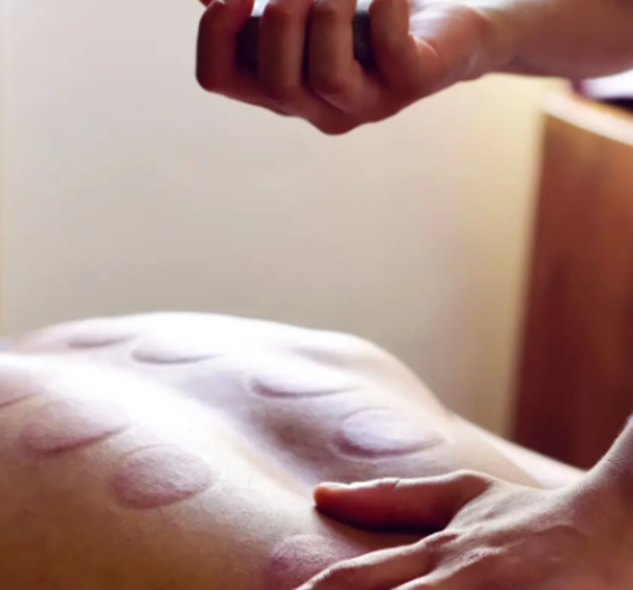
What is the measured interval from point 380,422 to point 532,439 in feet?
4.60

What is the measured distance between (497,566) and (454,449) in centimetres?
26

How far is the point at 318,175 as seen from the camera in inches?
82.1

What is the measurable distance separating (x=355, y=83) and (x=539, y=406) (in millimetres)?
1513

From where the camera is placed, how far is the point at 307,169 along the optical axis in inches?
81.5

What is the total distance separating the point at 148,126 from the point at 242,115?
0.51 feet

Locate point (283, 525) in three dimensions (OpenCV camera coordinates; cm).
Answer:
(-2, 16, 84)

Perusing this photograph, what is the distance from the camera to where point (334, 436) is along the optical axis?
3.25ft

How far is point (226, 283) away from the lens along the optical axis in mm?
2088

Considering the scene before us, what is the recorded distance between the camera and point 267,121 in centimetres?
201

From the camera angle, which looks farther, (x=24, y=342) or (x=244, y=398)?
(x=24, y=342)

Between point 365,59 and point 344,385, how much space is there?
0.30 metres

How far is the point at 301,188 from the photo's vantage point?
208 centimetres

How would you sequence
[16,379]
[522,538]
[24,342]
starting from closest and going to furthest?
1. [522,538]
2. [16,379]
3. [24,342]

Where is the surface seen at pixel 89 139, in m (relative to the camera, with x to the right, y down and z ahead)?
(-0.34, -0.23, 1.89)

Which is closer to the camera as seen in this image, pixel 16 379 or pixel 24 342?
pixel 16 379

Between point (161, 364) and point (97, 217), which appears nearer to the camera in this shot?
point (161, 364)

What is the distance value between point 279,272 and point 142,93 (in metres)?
0.40

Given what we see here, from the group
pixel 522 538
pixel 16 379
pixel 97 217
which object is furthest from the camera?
pixel 97 217

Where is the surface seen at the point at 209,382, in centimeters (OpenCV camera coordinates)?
(-9, 8, 108)

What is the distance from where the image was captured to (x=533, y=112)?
228 centimetres

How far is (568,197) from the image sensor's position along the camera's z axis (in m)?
2.12

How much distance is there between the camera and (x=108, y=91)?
1.88 meters
